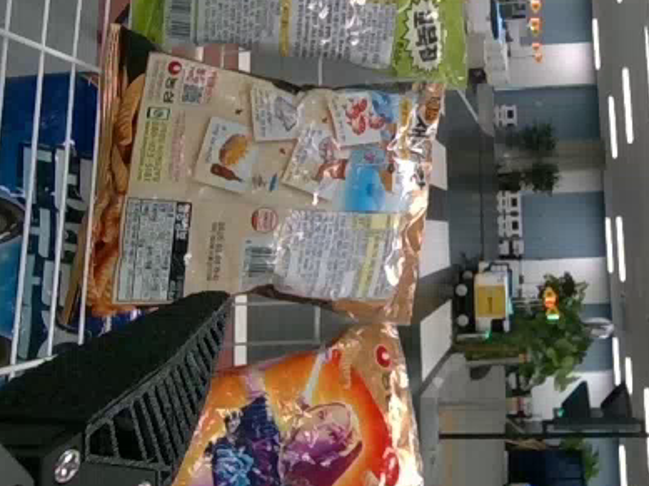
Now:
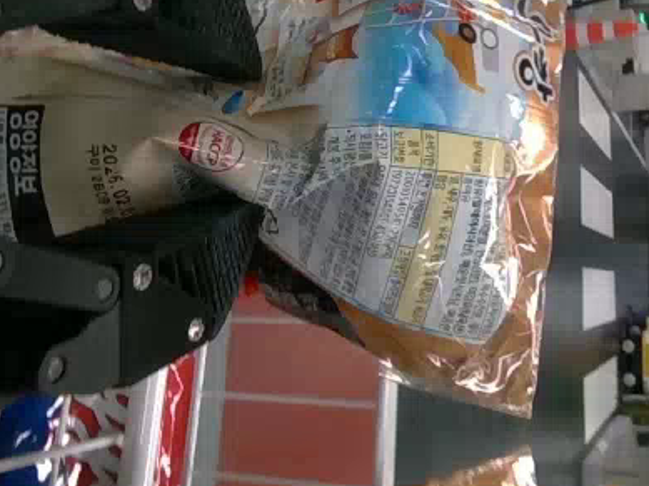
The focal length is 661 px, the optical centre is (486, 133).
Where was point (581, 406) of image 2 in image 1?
[418, 348]
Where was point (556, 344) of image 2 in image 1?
hidden
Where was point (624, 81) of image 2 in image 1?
hidden
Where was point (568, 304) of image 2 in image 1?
hidden
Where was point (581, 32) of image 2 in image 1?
out of view
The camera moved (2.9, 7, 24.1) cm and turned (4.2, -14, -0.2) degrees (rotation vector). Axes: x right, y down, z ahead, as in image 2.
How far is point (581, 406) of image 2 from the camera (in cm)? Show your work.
In image 1: (418, 348)
Lens distortion: small
Without the rotation = (418, 348) rotated by (-4.2, 14, 0.2) degrees = (580, 404)
Parallax in y = 404 - 406 = -2 px, too small to triangulate
Depth by eye ≈ 503.6 cm
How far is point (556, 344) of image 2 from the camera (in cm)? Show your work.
In image 1: hidden, so can't triangulate
Depth by eye ≈ 453.7 cm
